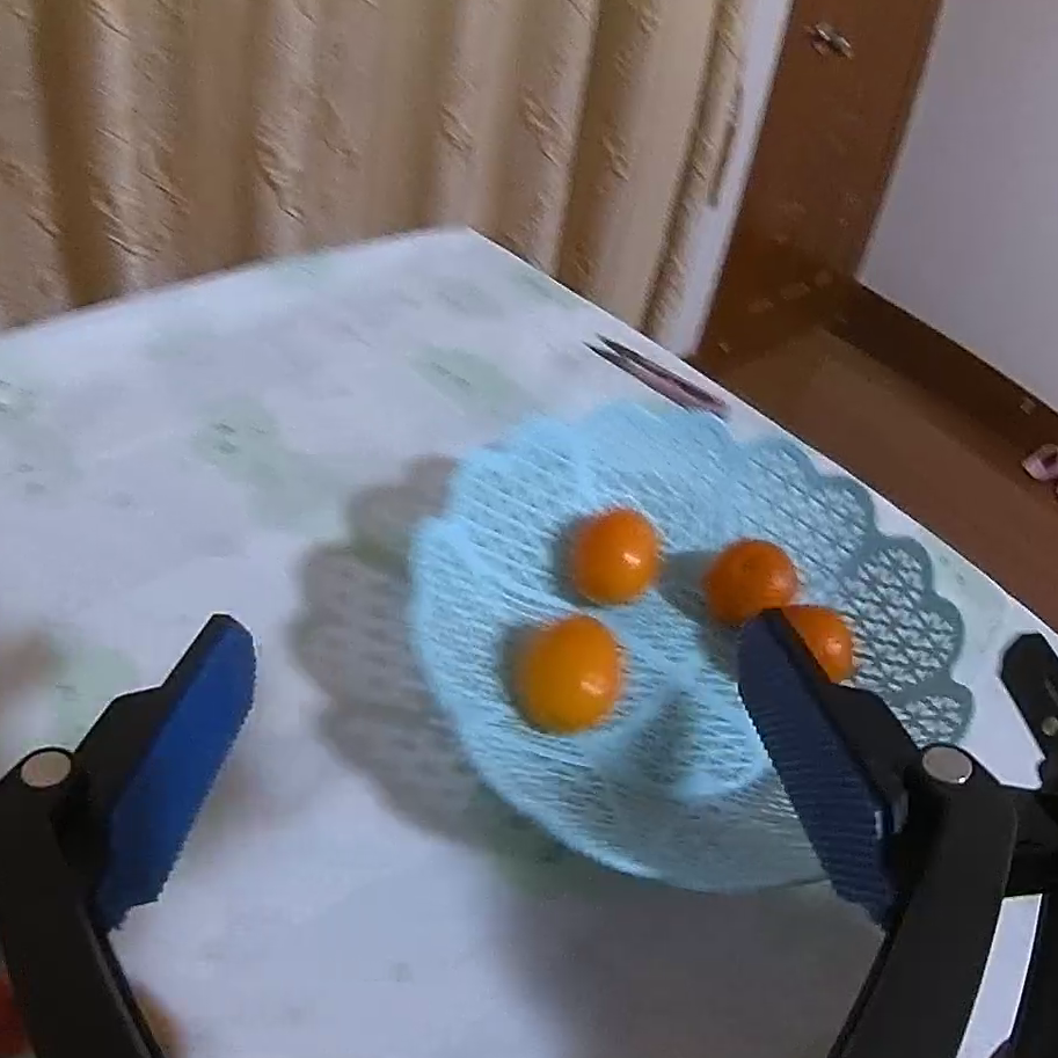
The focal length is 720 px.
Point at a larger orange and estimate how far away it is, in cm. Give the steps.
Position in the image: (568, 672)
Edge pixels: (510, 675), (626, 675)
Apparent size = 626 - 510 = 116 px
True size: about 4.0 cm
Distance = focal length * true size / apparent size = 720 * 4.0 / 116 = 24.8 cm
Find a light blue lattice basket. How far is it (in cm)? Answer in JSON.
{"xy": [887, 579], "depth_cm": 27.1}
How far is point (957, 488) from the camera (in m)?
1.68
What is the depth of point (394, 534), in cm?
31.3
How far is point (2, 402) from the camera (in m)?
0.33
